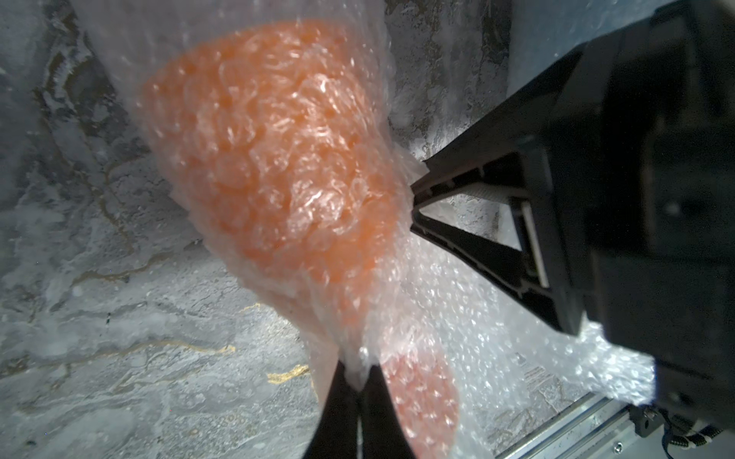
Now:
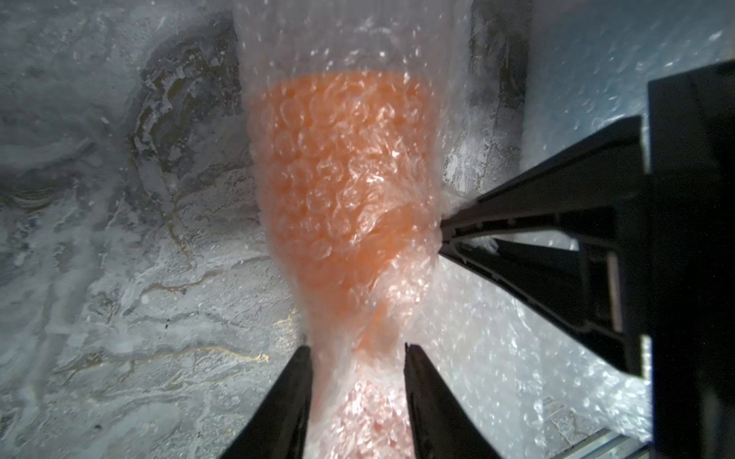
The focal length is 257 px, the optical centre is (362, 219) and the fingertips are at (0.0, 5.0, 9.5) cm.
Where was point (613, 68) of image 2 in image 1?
[607, 1]
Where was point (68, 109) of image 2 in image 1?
out of view
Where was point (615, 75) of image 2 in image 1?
[611, 7]
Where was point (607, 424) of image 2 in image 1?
[599, 390]
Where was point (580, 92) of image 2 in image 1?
[571, 31]
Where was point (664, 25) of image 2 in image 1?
out of view
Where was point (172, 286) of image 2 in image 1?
[111, 274]
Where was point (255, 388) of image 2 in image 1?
[222, 383]
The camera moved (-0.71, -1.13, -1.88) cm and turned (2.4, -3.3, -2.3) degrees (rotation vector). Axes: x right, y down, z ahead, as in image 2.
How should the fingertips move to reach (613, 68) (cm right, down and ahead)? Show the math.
Same point in image 1: (607, 1)
Lens distortion: small
With the camera's turn undone = (607, 1) rotated by (-2.4, 3.3, 2.3) degrees = (636, 17)
Parallax in y = 17 - 68 = -51 px
Pixels from centre = 17 - 219 = -202 px
Depth = (focal length · move down - pixels from centre · move ahead) / parallax = (257 · (-1.13) - (-202) · (-1.88)) / (-51) = (-290.41 - 379.76) / (-51) = -670.17 / (-51) = 13.1 cm
Right of the camera ≈ 12.9 cm
Down from the camera ≈ -7.2 cm
From the fingertips = (right, down, depth) - fingertips = (12.9, -7.2, 13.1) - (0.0, 5.0, 9.5) = (12.9, -12.2, 3.6) cm
Is that point where the fingertips would close? no
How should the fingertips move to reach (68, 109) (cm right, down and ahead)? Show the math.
Same point in image 1: out of view, so can't triangulate
Depth by eye ≈ 14.0 cm
Right of the camera ≈ -16.1 cm
Down from the camera ≈ -5.6 cm
From the fingertips = (right, down, depth) - fingertips = (-16.1, -5.6, 14.0) - (0.0, 5.0, 9.5) = (-16.1, -10.6, 4.5) cm
Is that point where the fingertips would close? no
